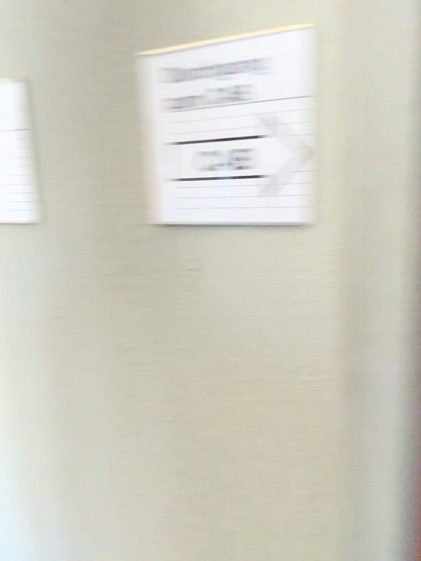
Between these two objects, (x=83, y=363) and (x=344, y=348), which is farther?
(x=83, y=363)

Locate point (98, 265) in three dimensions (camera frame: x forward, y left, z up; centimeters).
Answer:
(70, 17, 1)

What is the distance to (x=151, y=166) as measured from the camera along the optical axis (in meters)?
0.62

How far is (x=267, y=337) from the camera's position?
603 millimetres

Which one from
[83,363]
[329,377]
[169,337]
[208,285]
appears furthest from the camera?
[83,363]

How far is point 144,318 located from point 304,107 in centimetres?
36

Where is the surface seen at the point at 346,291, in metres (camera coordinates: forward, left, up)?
(0.54, -0.16, -0.02)

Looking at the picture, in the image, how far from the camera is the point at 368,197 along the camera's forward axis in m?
0.49

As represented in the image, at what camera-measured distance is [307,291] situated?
57 centimetres

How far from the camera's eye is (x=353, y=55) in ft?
1.55

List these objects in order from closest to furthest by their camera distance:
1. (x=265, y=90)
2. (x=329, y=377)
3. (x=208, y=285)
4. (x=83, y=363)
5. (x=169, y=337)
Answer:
(x=265, y=90)
(x=329, y=377)
(x=208, y=285)
(x=169, y=337)
(x=83, y=363)

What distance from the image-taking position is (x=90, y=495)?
2.67 ft

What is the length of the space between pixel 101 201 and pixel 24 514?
25.8 inches

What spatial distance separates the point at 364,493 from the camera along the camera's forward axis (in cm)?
55

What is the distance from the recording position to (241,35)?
0.53 metres

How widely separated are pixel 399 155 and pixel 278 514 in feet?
1.64

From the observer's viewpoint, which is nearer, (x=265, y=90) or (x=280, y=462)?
(x=265, y=90)

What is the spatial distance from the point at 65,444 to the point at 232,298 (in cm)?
44

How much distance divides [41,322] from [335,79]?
22.8 inches

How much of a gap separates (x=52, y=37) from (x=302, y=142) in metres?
0.39

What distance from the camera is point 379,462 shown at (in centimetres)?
53

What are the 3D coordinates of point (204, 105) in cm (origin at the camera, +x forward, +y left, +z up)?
(57, 1, 21)

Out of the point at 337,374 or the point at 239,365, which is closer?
the point at 337,374
